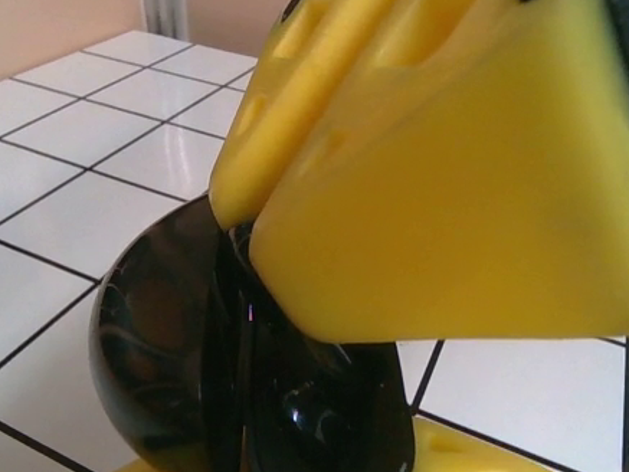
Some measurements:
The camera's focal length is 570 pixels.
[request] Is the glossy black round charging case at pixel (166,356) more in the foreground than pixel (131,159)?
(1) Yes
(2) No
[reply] 1
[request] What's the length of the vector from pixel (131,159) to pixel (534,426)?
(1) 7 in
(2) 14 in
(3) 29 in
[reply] 2
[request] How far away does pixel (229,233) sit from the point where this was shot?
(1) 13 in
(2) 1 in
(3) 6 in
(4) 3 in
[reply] 4
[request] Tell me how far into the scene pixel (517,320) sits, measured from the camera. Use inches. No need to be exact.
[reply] 2 in
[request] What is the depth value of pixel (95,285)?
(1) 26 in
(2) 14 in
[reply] 2
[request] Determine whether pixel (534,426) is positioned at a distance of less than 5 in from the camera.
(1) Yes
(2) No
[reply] 2
